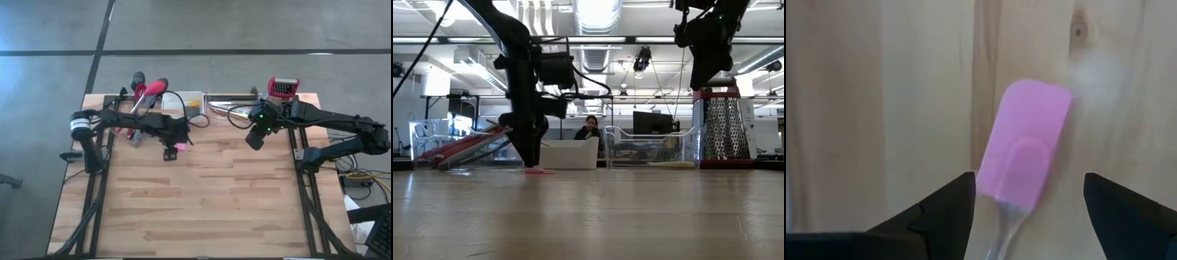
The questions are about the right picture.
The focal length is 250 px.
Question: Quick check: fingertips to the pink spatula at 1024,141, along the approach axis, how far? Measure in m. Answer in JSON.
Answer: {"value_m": 0.018}

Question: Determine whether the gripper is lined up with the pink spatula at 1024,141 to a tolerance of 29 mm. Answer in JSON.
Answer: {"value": true}

